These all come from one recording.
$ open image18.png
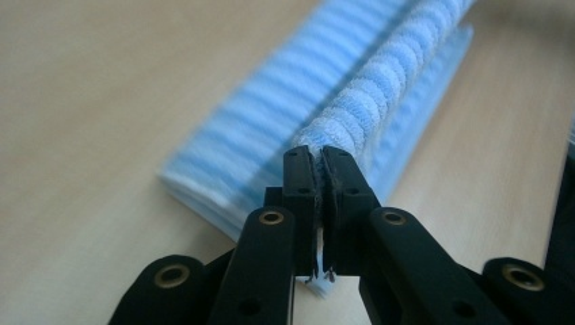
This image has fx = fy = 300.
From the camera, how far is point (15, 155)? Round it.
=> Approximately 7 inches.
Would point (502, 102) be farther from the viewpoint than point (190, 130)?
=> yes
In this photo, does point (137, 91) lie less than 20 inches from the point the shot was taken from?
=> yes
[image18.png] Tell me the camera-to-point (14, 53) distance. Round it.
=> It's about 8 inches away.
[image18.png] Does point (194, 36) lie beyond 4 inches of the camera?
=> yes
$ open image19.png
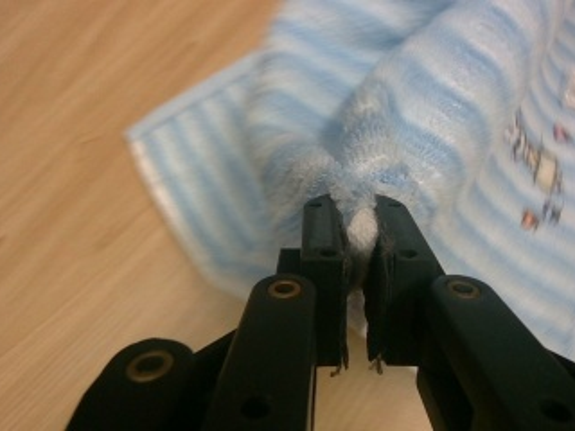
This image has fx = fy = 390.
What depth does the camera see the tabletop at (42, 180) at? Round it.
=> I'd say 10 inches.
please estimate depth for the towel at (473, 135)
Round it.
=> The depth is 7 inches.
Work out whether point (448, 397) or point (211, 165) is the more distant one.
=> Point (211, 165) is the farther one.
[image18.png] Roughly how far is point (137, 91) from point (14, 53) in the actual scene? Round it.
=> Roughly 3 inches in a straight line.
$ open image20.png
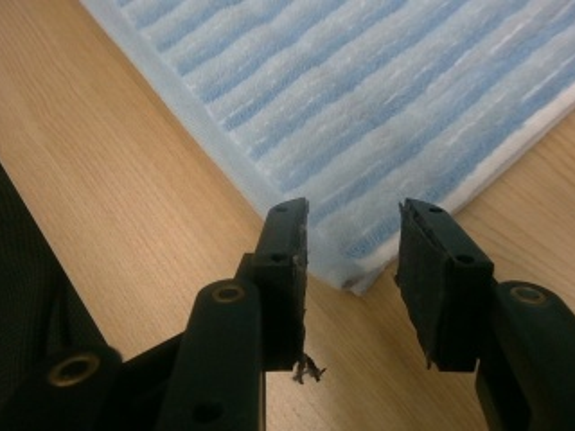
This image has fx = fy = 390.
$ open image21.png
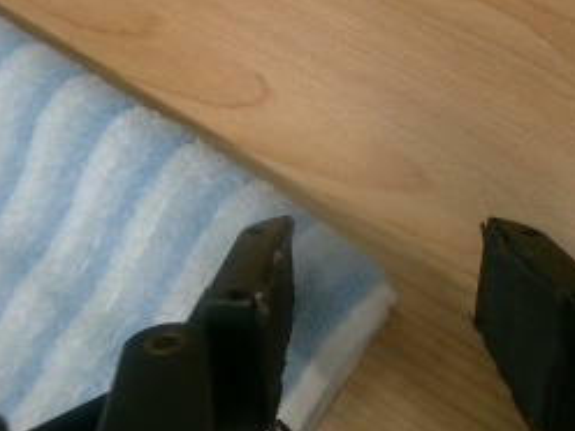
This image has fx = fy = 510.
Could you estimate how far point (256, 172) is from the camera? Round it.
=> Its depth is about 5 inches.
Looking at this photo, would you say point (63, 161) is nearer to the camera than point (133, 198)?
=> no
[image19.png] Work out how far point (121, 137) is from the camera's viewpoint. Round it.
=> I'd estimate 10 inches.
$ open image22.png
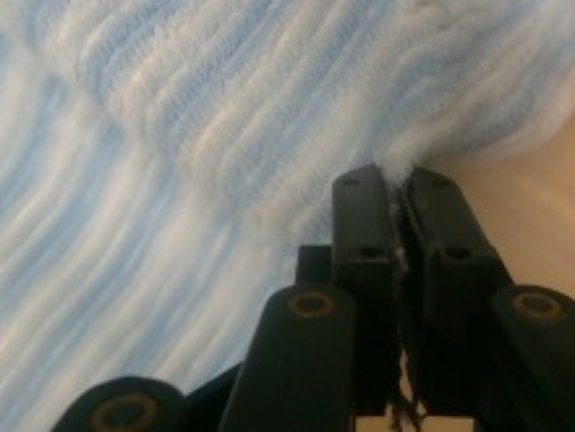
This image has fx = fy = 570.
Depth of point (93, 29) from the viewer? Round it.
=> It's 6 inches away.
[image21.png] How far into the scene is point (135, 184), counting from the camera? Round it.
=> Close to 5 inches.
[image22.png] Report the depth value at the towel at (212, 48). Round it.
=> Its depth is about 5 inches.
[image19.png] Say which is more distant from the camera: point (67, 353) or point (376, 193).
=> Point (67, 353), I'd say.
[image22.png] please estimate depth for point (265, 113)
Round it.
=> It's 5 inches away.
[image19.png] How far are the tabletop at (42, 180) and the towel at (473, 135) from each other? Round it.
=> My estimate is 10 inches.
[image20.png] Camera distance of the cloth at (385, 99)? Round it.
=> Somewhere near 6 inches.
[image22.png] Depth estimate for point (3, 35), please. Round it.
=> Depth: 6 inches.
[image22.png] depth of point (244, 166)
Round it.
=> Maybe 5 inches.
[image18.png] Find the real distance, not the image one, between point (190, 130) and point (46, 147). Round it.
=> Around 3 inches, point to point.
